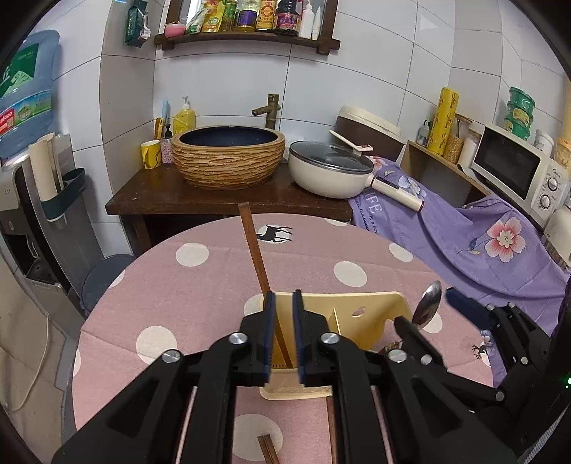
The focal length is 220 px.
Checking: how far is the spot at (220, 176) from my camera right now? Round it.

58 centimetres

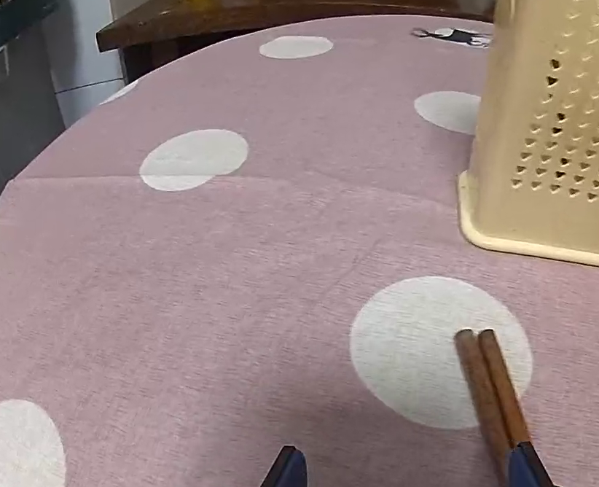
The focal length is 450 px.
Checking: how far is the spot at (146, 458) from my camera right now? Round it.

14 centimetres

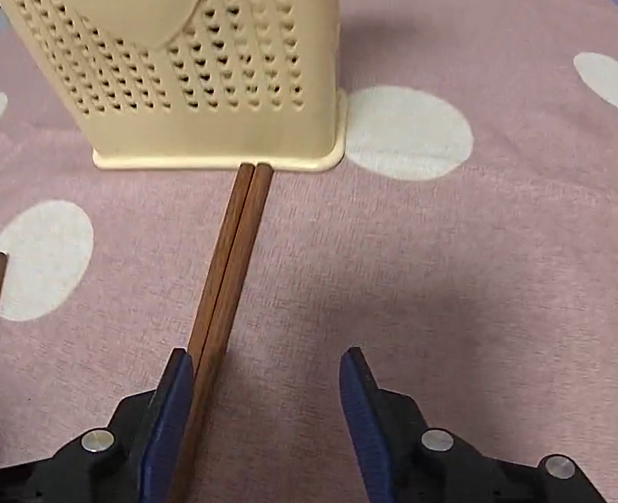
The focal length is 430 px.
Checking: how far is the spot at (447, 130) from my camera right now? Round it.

20 centimetres

